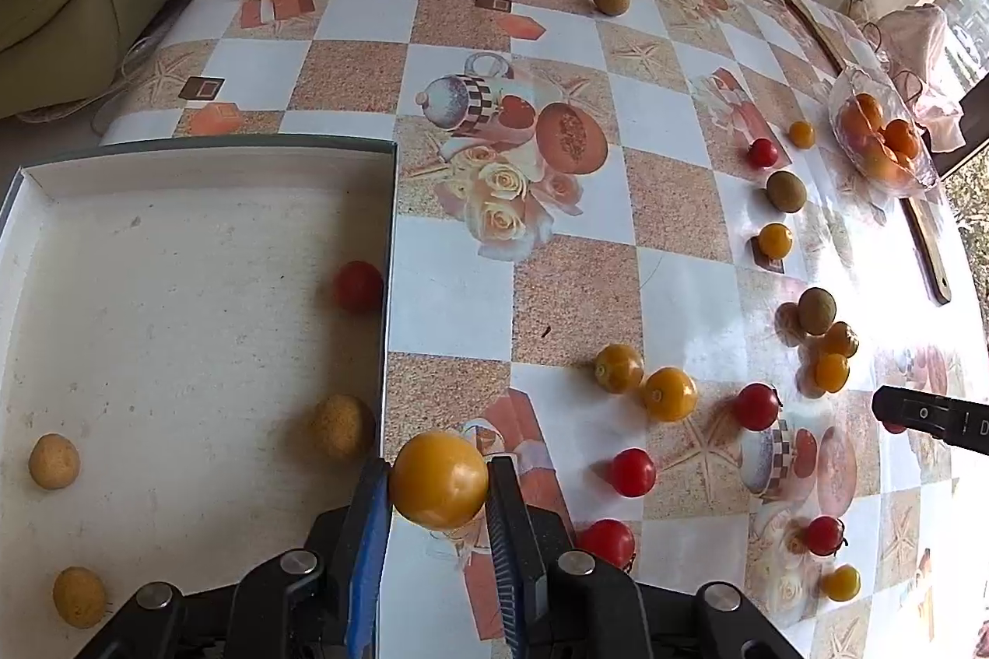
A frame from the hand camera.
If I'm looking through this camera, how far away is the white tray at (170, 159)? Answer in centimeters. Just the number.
19
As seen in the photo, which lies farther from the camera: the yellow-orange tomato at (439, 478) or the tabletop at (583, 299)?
tabletop
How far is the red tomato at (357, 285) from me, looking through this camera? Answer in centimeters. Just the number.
19
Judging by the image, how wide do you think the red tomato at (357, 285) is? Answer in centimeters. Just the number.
2
